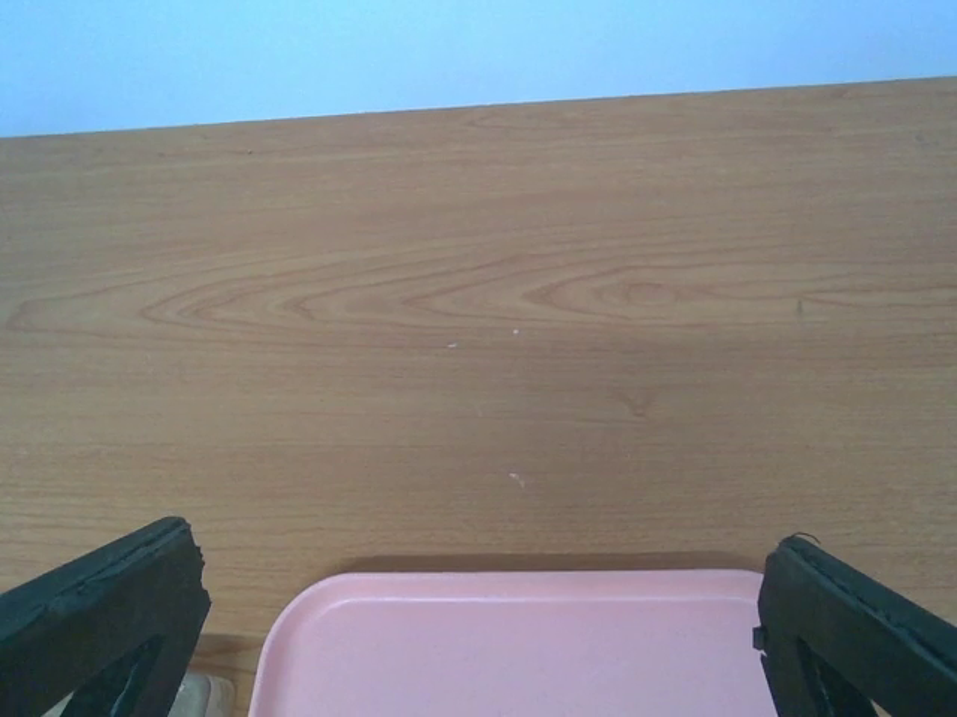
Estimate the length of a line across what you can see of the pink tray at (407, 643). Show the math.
Actual size ≈ 18.9 cm
Edges: (266, 643), (749, 643)
Apparent size = 749 - 266 = 483 px
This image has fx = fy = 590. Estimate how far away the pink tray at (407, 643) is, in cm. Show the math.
Depth = focal length × actual size / apparent size = 590 × 18.9 / 483 = 23.1 cm
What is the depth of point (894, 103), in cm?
39.7
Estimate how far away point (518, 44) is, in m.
0.41
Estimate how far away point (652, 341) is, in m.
0.31
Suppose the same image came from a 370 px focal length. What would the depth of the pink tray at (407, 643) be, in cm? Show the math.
Depth = focal length × actual size / apparent size = 370 × 18.9 / 483 = 14.5 cm
